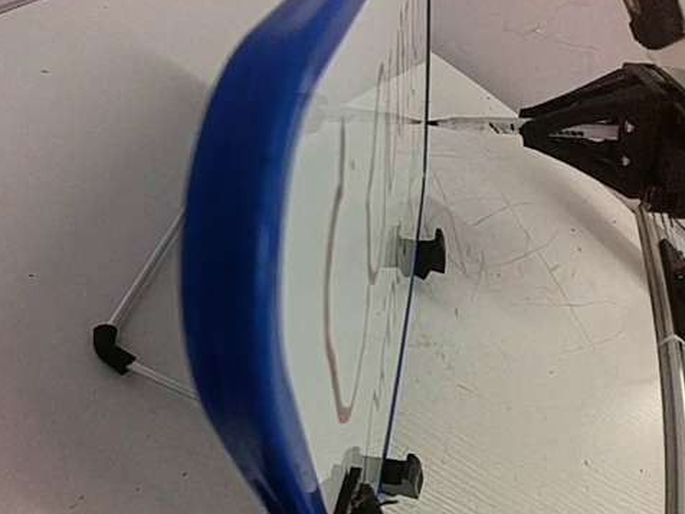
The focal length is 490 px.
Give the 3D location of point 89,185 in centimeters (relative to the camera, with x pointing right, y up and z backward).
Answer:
(-14.8, 4.2, -26.0)

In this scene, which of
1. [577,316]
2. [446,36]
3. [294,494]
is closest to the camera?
[294,494]

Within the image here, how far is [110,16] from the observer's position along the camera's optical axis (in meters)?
0.372

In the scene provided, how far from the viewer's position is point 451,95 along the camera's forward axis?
566 mm

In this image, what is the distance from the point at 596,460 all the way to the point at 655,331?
0.234 meters

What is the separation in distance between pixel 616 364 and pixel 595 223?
0.214 meters

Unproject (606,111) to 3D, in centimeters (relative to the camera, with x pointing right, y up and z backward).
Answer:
(14.8, 8.0, -23.9)

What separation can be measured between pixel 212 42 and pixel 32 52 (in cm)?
16.6

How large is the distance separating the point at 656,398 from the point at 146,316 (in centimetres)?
44.7

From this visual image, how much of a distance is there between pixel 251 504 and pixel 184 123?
0.836 ft

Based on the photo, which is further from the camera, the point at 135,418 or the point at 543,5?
the point at 543,5

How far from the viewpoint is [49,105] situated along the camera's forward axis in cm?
28.0

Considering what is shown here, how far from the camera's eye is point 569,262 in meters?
0.455

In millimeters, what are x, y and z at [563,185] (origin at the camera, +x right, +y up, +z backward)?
(276, 89, -566)

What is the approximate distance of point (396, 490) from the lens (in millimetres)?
207

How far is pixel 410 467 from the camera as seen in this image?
21.1 centimetres

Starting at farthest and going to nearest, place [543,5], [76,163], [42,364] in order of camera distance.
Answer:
[543,5]
[76,163]
[42,364]

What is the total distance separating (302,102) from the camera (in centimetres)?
4.7

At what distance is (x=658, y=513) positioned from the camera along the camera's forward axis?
1.001ft

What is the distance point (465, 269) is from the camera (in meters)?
0.368

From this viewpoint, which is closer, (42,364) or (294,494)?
(294,494)

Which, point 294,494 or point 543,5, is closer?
point 294,494

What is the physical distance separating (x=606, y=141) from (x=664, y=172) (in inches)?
1.56
